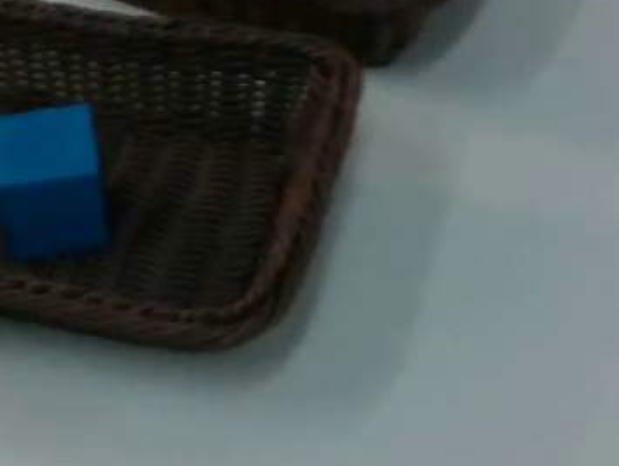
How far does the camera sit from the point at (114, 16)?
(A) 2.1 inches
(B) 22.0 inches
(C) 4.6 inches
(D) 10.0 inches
B
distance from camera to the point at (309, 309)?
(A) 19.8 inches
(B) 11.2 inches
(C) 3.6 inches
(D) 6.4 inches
A
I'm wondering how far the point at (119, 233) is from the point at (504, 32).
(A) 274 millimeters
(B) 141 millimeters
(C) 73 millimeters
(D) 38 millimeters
A
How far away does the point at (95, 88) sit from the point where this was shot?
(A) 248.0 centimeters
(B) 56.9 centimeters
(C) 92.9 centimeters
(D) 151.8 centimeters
B
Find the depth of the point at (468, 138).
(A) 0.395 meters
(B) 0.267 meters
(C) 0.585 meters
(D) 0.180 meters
C
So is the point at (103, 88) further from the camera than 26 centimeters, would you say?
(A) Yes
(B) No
A
